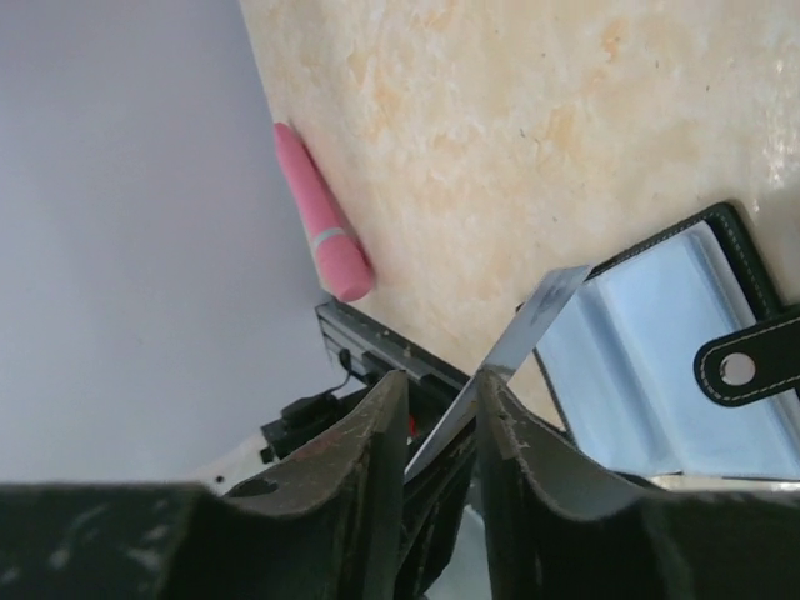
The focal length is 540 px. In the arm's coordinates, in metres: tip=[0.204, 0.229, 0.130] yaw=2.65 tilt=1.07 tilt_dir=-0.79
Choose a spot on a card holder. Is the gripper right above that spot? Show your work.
Card holder: at (641, 363)
Going straight down, the gripper lands at: (705, 276)
Gap right in the picture ~ -0.017 m
Gap up in the picture ~ -0.055 m
Picture right, in the arm's axes = (cos(yaw), sin(yaw)) = (cos(2.65), sin(2.65)) = (-0.882, 0.472)
Picture up, in the arm's axes = (-sin(yaw), cos(yaw)) = (-0.472, -0.882)
Move = gap right * picture right + gap up * picture up = -0.017 * (-0.882, 0.472) + (-0.055) * (-0.472, -0.882) = (0.041, 0.040) m
New position = tip + move = (0.204, 0.229) + (0.041, 0.040) = (0.245, 0.269) m
Distance to move = sqrt(0.041**2 + 0.040**2) = 0.057 m
Lined up (within 0.02 m)? 0.057 >= 0.02, so no
